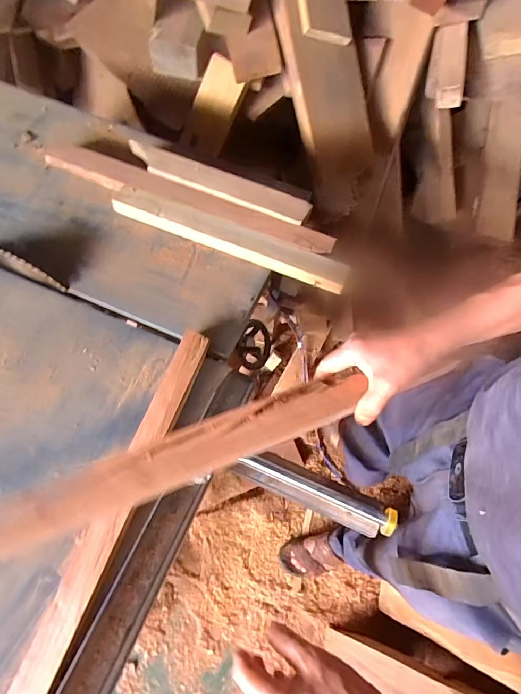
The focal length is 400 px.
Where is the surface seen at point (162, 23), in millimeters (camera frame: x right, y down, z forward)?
(-248, -818, 1003)

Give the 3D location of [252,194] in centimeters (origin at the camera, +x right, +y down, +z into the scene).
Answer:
(-1.4, -28.3, 73.8)

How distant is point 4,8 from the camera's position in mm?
1121

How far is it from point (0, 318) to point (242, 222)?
44.8 cm

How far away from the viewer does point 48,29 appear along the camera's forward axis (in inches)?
46.45

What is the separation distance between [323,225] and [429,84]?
0.44 meters

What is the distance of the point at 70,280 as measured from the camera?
0.70 meters

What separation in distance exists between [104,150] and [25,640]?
2.775 ft

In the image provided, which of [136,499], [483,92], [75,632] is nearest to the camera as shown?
[136,499]

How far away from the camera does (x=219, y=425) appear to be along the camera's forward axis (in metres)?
0.45

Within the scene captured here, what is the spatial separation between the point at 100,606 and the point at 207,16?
1.20 meters

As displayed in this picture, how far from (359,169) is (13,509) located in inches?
42.28

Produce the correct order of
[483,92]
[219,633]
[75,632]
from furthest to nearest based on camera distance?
[219,633] > [483,92] > [75,632]

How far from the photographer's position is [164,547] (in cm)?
53.7

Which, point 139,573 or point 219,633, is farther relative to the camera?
point 219,633

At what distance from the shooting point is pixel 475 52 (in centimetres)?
95.9

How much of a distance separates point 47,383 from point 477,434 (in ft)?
1.93

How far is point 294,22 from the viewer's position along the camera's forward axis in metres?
0.92

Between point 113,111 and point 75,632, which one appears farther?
point 113,111

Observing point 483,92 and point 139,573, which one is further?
point 483,92

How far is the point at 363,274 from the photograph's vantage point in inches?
46.31

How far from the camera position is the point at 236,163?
122.3 cm

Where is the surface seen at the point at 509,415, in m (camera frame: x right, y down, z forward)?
(0.197, 0.055, 0.315)
